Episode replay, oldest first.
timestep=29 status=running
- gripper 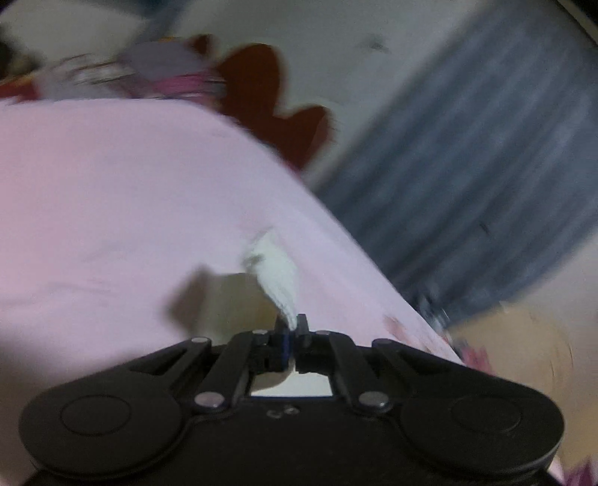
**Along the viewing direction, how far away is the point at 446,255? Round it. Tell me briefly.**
1.4 meters.

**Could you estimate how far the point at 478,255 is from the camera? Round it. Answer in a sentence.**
It's 1.3 meters away.

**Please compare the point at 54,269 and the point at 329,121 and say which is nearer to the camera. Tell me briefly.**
the point at 54,269

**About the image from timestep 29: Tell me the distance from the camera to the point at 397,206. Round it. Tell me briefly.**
1.4 meters.

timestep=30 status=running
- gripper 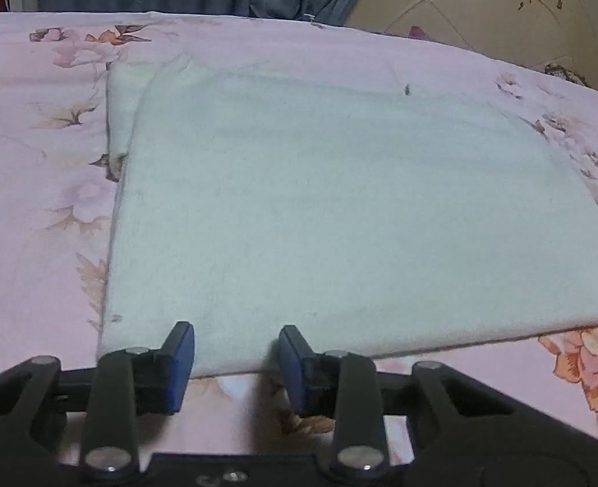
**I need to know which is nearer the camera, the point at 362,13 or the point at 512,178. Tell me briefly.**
The point at 512,178, by the look of it.

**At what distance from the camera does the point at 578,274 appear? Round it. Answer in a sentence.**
That's 0.2 meters.

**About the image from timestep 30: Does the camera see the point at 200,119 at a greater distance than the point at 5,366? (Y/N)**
Y

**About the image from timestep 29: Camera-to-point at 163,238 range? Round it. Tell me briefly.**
Roughly 0.2 meters.

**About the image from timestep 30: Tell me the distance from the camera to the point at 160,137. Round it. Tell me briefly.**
About 0.2 meters.

